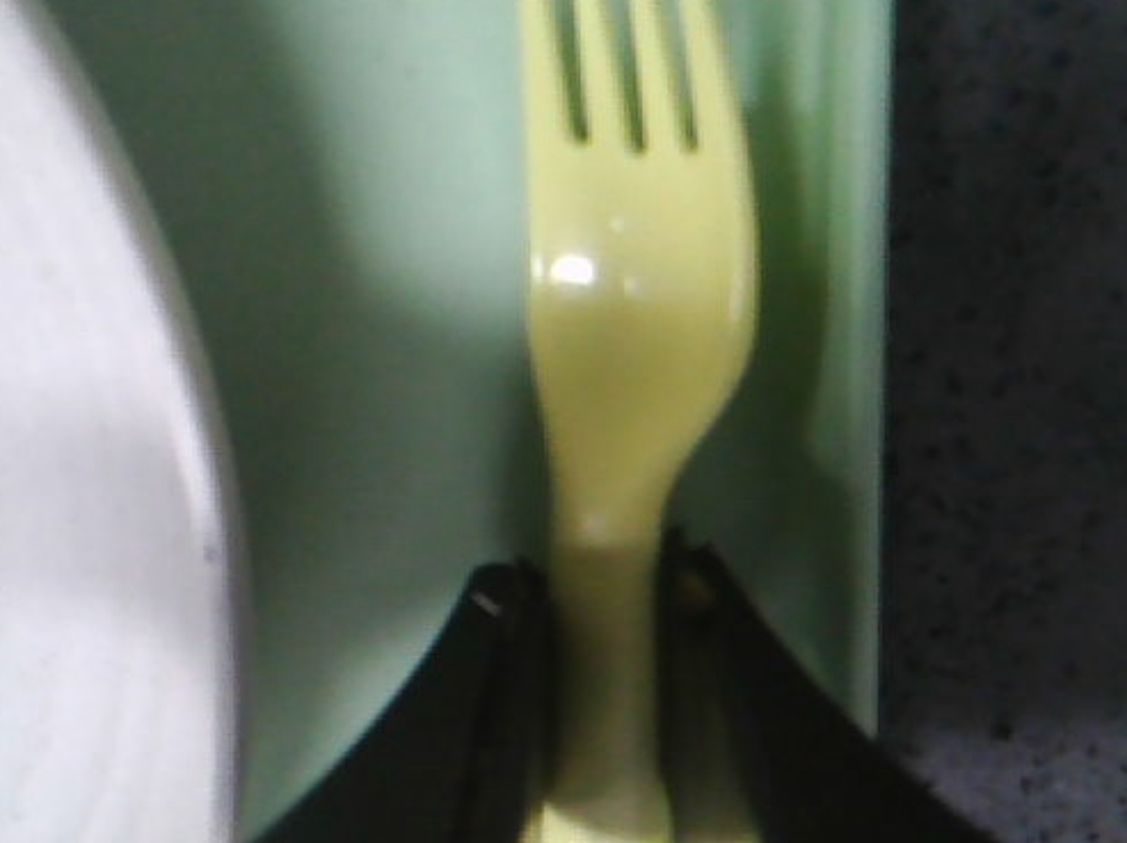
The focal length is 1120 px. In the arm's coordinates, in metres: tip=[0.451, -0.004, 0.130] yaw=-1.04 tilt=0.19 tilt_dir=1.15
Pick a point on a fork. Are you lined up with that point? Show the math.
Fork: at (641, 300)
Going straight down, the gripper lands at: (609, 650)
Offset right in the picture: about 0.004 m
Offset up in the picture: about 0.037 m
Picture right, in the arm's axes = (cos(yaw), sin(yaw)) = (cos(-1.04), sin(-1.04)) = (0.506, -0.862)
Picture up, in the arm's axes = (-sin(yaw), cos(yaw)) = (0.862, 0.506)
Move = offset right * picture right + offset up * picture up = 0.004 * (0.506, -0.862) + 0.037 * (0.862, 0.506) = (0.034, 0.015) m
Goal = tip + move = (0.451, -0.004) + (0.034, 0.015) = (0.485, 0.011) m
Length of the move = sqrt(0.034^2 + 0.015^2) = 0.037 m
Lined up (within 0.02 m)? 0.037 >= 0.02, so no
